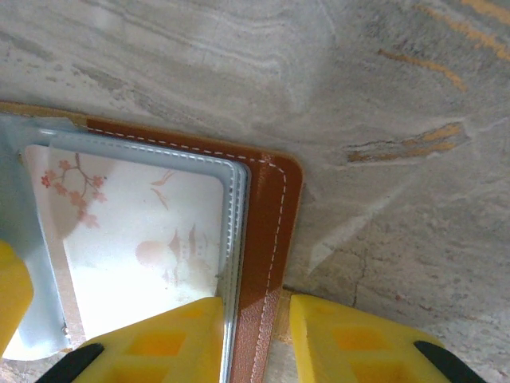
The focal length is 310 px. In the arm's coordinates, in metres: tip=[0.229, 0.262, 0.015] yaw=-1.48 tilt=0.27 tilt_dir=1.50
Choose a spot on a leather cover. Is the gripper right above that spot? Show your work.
Leather cover: pixel (276, 173)
Where the gripper would land: (260, 306)
Gap right in the image ~ 0.005 m
Gap up in the image ~ 0.044 m
Image right, in the arm's axes = (cos(yaw), sin(yaw)) = (cos(-1.48), sin(-1.48)) = (0.091, -0.996)
Image up, in the arm's axes = (-sin(yaw), cos(yaw)) = (0.996, 0.091)
Move = gap right * image right + gap up * image up = 0.005 * (0.091, -0.996) + 0.044 * (0.996, 0.091) = (0.044, -0.001) m
Goal = tip + move = (0.229, 0.262) + (0.044, -0.001) = (0.273, 0.261) m
Length of the move = sqrt(0.044**2 + (-0.001)**2) = 0.044 m
Lined up (within 0.02 m)? 0.044 >= 0.02, so no
